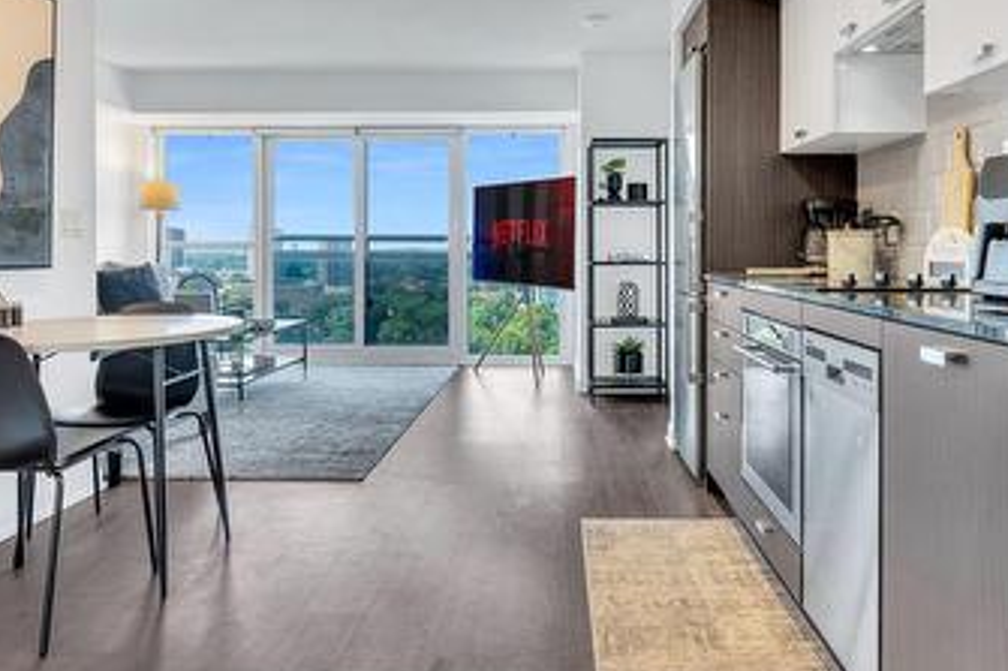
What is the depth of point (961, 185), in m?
2.580
